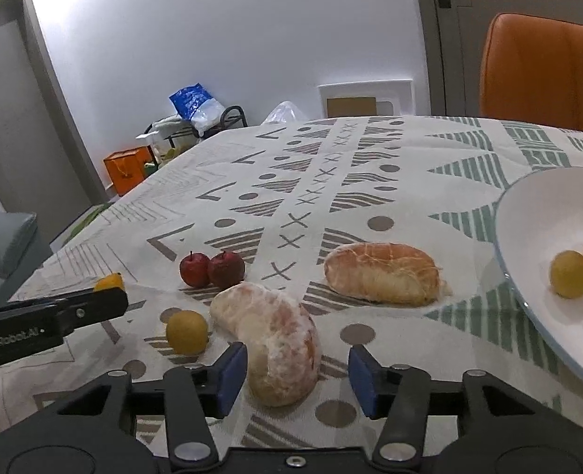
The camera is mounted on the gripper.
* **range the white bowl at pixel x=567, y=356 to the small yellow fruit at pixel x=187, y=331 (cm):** 18.5
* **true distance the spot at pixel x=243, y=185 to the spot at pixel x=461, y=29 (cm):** 144.0
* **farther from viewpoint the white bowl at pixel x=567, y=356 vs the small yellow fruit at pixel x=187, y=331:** small yellow fruit
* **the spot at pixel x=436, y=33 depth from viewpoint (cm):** 126.1
